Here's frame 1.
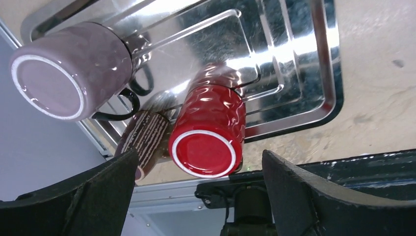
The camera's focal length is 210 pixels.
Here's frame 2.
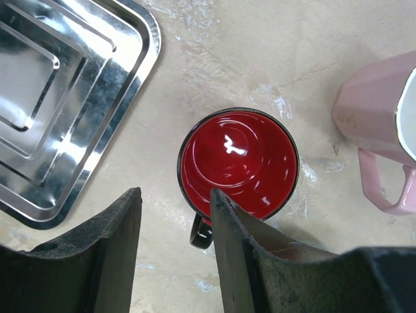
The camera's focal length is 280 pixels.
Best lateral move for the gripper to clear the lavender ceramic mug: left.
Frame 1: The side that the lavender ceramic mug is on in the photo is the left.
